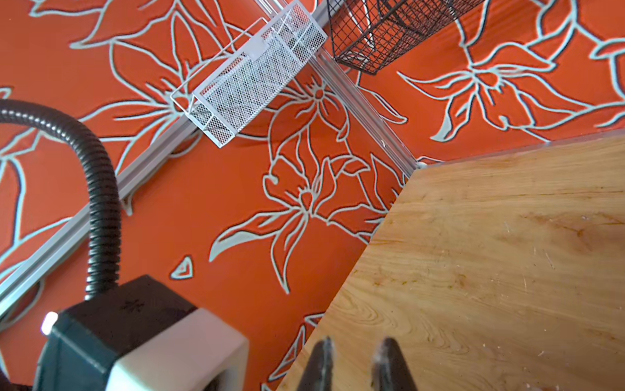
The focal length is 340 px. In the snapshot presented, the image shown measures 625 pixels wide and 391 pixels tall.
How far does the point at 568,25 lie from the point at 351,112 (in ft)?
1.575

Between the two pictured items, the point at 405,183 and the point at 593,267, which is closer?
the point at 593,267

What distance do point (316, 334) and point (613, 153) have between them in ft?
1.833

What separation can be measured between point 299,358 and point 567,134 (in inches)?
23.36

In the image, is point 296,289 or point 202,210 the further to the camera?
point 296,289

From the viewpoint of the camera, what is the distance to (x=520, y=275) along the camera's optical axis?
0.394 meters

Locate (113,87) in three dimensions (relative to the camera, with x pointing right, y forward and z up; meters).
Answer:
(-0.339, 0.625, 0.179)

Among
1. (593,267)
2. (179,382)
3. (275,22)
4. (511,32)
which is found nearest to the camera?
(179,382)

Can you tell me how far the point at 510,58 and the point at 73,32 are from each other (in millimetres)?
715

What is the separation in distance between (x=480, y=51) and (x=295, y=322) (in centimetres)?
59.1

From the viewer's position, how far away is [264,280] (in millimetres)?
708

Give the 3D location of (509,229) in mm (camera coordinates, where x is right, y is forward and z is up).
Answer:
(280, 451, -45)

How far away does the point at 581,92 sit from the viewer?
42.7cm

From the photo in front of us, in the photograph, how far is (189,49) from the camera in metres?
0.672

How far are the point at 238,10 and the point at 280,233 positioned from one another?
44.7 cm

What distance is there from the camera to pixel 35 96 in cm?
58.5

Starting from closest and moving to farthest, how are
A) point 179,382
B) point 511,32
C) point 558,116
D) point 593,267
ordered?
1. point 179,382
2. point 593,267
3. point 511,32
4. point 558,116

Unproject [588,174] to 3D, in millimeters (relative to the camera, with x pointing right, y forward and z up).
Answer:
(364, 401, 25)

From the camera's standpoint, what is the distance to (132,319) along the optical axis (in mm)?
107

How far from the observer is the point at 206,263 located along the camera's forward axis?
2.198 feet

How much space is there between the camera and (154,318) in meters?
0.109

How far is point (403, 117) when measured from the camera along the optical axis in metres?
0.737

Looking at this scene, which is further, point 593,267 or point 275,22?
point 275,22
